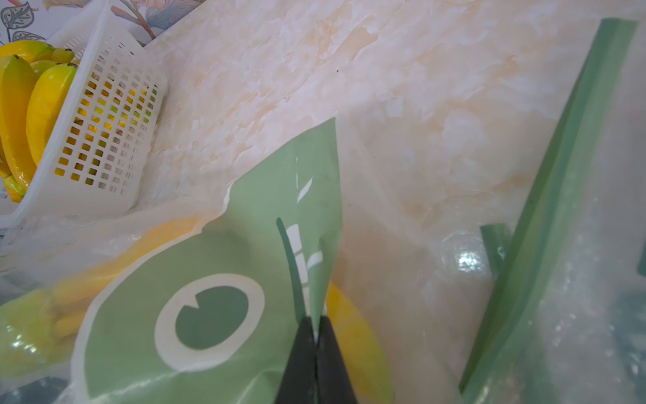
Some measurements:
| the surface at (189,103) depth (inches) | 13.2 |
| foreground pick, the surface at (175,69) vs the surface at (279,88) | surface at (279,88) |
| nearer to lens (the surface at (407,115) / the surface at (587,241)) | surface at (587,241) |
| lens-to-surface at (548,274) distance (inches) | 5.2 |
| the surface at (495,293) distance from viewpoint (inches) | 5.6 |
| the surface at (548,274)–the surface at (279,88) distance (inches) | 9.7 |
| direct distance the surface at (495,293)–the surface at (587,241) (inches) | 1.9 |
